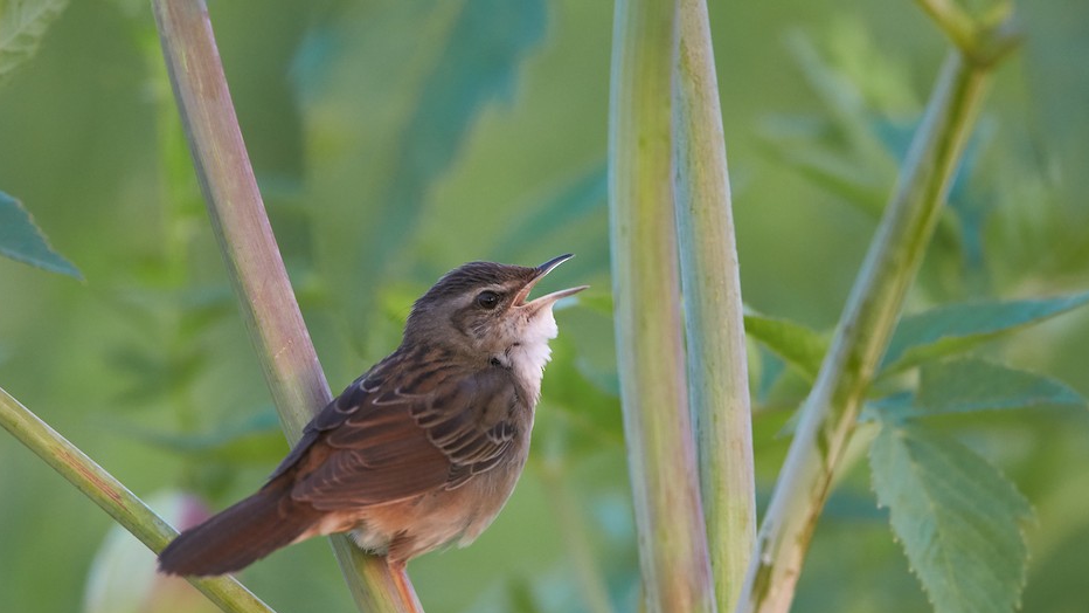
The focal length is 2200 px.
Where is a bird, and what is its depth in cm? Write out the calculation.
Location: (406, 440)
Endpoints: (171, 574), (570, 254)
Apparent span = √((570 − 171)² + (574 − 254)²) = 511 px
Actual span ≈ 14.8 cm
Distance = focal length × actual span ÷ apparent span = 2200 × 14.8 ÷ 511 = 63.7 cm
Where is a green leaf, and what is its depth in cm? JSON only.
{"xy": [956, 542], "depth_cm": 49.2}
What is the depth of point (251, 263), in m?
0.479
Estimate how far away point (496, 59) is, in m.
0.420
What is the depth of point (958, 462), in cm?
49.7
